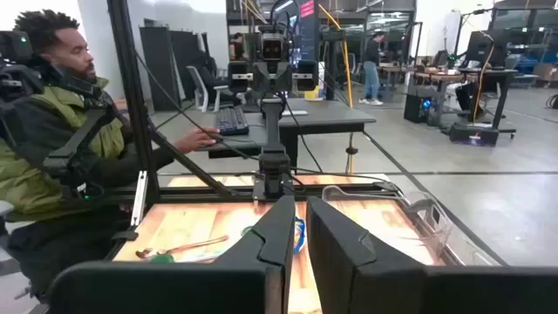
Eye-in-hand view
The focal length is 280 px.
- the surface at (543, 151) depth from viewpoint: 2.677 meters
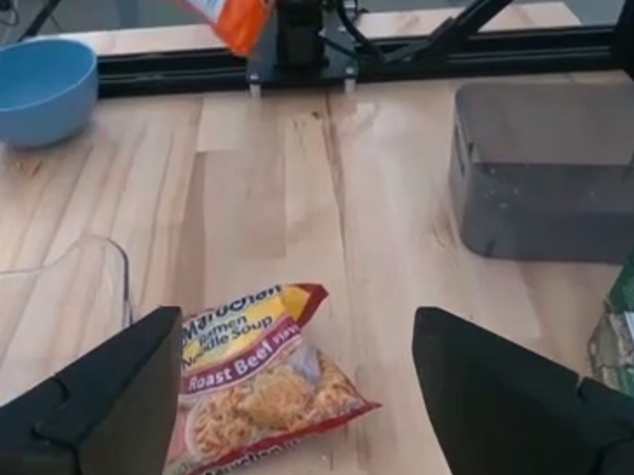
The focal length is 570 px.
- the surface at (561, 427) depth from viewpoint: 0.068 meters
